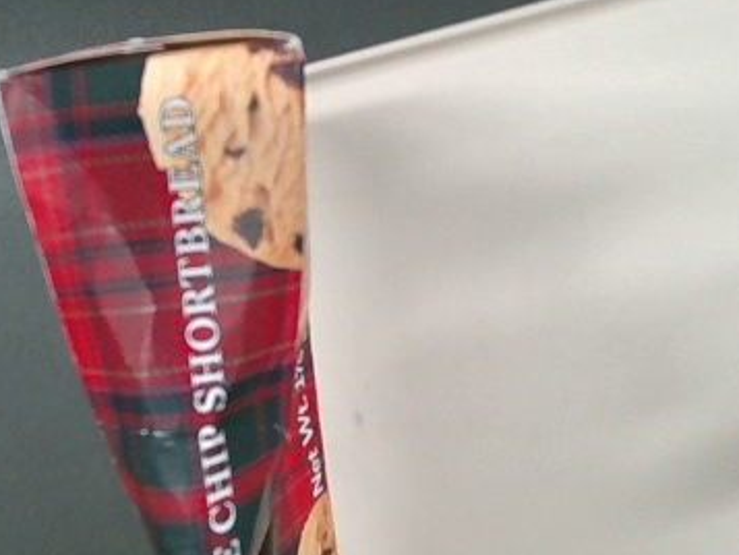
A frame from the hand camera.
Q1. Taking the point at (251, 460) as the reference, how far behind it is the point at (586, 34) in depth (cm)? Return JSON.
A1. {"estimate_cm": 18.4}

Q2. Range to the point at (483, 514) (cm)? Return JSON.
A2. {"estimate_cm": 31.8}

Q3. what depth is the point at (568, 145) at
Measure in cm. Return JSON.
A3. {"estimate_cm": 30.1}

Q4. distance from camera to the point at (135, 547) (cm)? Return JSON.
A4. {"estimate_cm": 30.0}

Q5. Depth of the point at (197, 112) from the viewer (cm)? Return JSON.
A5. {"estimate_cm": 10.3}

